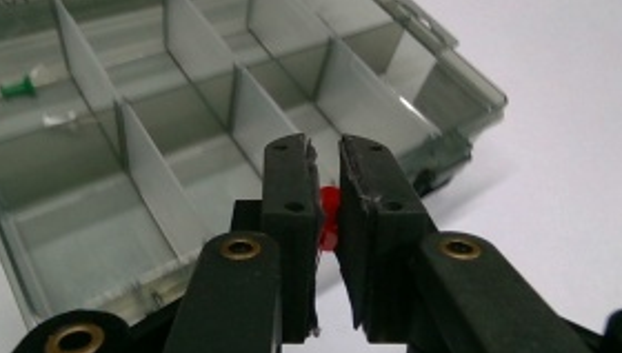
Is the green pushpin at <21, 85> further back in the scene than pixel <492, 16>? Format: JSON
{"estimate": false}
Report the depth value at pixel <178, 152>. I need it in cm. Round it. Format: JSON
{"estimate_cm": 21}
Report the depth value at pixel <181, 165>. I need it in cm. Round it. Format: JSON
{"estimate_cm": 20}
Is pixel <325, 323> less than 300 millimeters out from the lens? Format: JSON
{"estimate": true}
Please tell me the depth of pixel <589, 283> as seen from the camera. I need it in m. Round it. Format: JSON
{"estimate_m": 0.22}
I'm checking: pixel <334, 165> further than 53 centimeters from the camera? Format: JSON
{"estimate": false}
